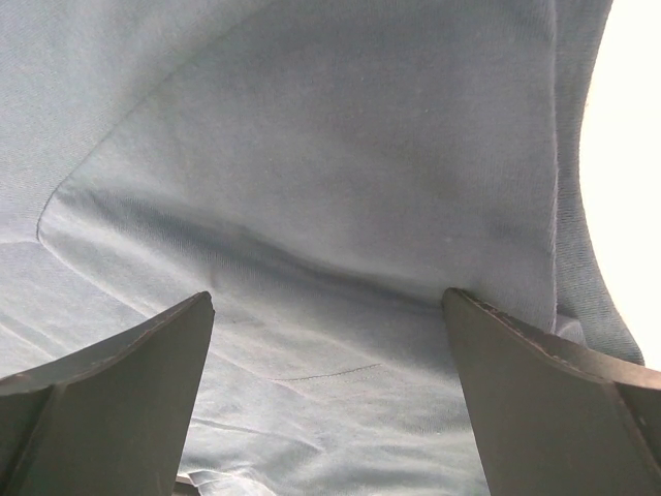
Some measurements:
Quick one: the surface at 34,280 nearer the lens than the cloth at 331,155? no
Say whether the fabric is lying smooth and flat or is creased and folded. The fabric is creased and folded over itself.
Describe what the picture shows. A close view of a rumpled blue-grey cloth with visible seams, with two dark gripper fingers at the bottom corners and a bright white area on the right.
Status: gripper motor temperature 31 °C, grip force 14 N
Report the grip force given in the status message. 14 N
